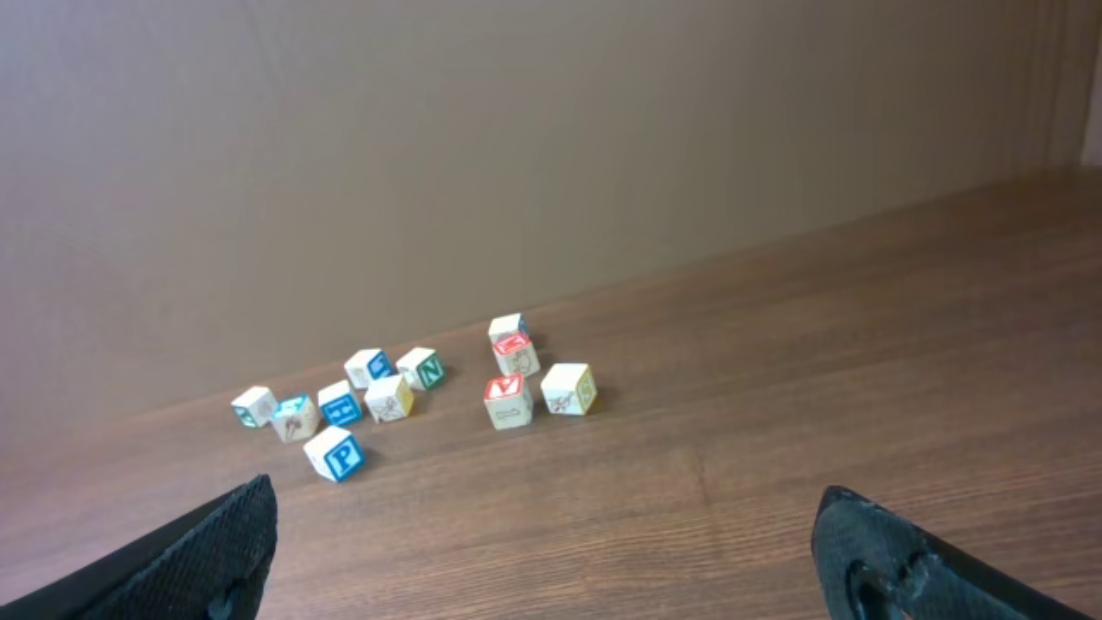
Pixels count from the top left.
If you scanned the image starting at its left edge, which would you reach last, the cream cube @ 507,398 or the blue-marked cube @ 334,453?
The cream cube.
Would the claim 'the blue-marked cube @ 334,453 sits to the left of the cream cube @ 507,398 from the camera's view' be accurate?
Yes.
